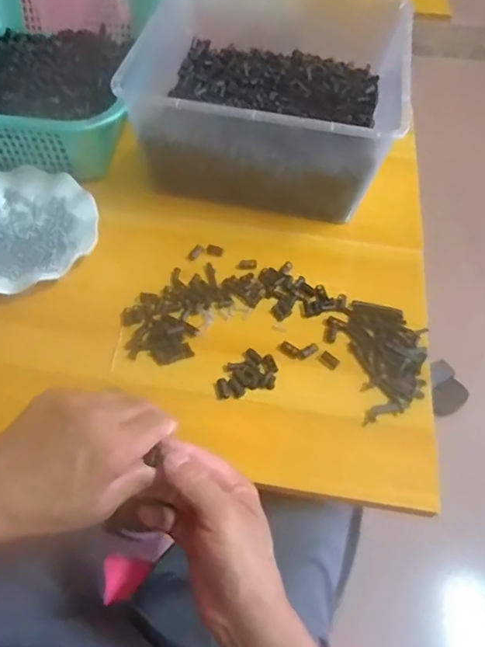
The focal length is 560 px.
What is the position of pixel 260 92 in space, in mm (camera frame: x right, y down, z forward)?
(22, -288, 699)

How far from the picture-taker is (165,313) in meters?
0.56

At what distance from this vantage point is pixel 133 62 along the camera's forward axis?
23.16 inches

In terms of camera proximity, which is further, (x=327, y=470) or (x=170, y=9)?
(x=170, y=9)

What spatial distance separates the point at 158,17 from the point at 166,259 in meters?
0.30

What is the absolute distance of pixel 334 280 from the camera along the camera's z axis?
1.980 ft

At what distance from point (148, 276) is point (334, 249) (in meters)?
0.21

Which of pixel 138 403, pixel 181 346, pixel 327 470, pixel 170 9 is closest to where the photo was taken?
pixel 138 403

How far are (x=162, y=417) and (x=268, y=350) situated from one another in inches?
7.21

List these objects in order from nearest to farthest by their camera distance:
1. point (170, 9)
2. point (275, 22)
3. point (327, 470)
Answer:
point (327, 470)
point (170, 9)
point (275, 22)

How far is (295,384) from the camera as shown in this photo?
20.81 inches

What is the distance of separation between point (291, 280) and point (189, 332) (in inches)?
4.94

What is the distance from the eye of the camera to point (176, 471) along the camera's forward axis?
1.232ft

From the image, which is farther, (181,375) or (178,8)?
(178,8)

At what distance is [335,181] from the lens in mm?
608

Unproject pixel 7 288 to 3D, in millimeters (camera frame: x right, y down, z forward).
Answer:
(-236, -35, 559)

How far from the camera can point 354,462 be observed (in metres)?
0.49

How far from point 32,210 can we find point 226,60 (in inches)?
12.86

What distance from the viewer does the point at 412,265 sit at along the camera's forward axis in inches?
24.71

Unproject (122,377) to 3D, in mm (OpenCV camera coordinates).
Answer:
(-111, 50, 523)

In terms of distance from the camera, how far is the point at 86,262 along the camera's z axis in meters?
0.59

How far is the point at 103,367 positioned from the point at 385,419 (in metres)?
0.26

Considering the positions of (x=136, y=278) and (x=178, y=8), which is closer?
(x=136, y=278)
